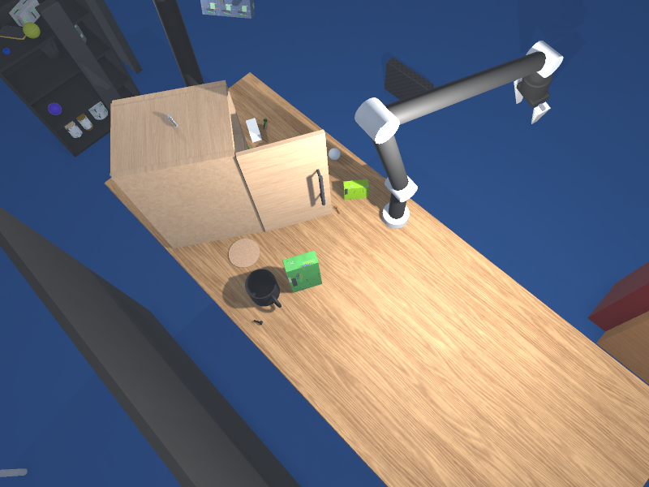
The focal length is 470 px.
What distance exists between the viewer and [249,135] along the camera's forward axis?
64.69 inches

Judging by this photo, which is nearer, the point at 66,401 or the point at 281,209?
the point at 281,209

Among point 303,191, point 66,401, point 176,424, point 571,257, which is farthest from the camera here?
point 571,257

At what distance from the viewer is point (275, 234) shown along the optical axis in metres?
1.481

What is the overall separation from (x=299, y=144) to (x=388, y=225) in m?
0.453

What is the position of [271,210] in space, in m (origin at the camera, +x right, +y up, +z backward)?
(-0.156, 0.096, -1.373)

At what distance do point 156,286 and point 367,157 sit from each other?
1365mm

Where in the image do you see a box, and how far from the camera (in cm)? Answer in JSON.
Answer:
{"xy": [355, 189], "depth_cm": 146.1}

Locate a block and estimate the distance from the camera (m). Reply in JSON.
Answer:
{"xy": [253, 130], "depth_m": 1.613}

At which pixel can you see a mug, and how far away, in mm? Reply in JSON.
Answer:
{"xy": [262, 287], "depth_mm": 1407}

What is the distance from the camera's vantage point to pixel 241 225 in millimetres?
1423

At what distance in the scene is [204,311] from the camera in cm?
238.2

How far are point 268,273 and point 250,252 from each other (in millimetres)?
126

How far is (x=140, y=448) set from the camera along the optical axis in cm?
213.3

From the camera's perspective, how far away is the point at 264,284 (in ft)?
4.628

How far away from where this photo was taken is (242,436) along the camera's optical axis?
1801mm

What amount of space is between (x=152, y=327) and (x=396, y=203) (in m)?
1.274

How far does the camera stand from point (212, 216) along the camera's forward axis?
1.344 m

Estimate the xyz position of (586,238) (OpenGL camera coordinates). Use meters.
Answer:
(1.362, 0.027, -2.427)

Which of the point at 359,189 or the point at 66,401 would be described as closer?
the point at 359,189

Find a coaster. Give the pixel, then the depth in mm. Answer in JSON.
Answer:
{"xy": [244, 253], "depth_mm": 1456}
